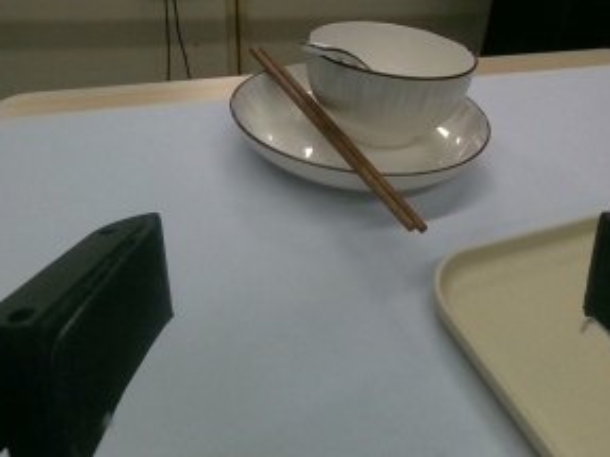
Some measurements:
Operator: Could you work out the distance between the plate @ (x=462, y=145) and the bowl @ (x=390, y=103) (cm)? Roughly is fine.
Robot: About 8 centimetres
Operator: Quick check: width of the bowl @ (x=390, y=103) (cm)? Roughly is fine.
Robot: About 10 centimetres
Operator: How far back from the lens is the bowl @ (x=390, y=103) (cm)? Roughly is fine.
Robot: About 28 centimetres
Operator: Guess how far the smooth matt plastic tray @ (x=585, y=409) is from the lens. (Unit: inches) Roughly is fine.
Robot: About 7 inches
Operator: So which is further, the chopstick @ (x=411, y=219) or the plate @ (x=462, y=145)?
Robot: The plate
